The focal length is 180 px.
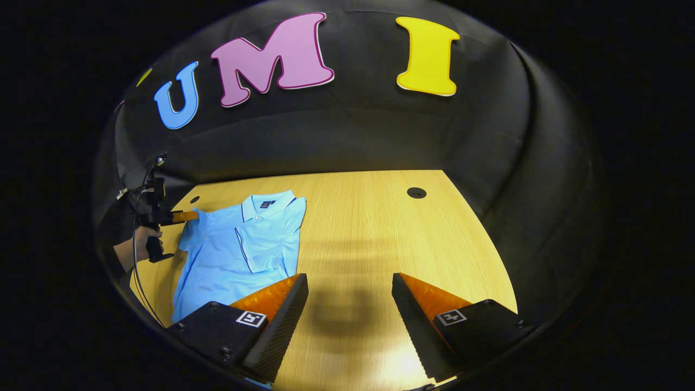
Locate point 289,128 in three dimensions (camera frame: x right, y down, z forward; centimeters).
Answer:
(-16.9, -23.0, 44.1)

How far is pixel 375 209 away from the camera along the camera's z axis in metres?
0.411

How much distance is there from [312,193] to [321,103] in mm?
282

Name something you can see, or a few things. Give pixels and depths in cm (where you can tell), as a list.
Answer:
- cable [136,271]
- light blue polo shirt [239,250]: 31.8 cm
- table [380,239]: 33.3 cm

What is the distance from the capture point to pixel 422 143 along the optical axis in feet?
1.524

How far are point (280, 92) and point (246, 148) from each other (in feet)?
0.822

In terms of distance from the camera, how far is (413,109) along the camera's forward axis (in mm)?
381

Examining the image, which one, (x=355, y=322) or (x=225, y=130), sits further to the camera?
(x=225, y=130)

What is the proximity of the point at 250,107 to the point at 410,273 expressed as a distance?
1.948 feet

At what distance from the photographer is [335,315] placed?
21.0 cm

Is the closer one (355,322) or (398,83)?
(355,322)

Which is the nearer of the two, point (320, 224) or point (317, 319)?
point (317, 319)

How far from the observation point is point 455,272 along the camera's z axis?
0.242 m

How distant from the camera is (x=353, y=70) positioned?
0.303m

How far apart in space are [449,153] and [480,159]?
4.23 inches

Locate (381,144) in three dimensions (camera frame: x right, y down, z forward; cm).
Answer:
(9.8, -18.6, 48.1)

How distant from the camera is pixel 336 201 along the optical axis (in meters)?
0.449

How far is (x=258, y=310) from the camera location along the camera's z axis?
0.244 feet
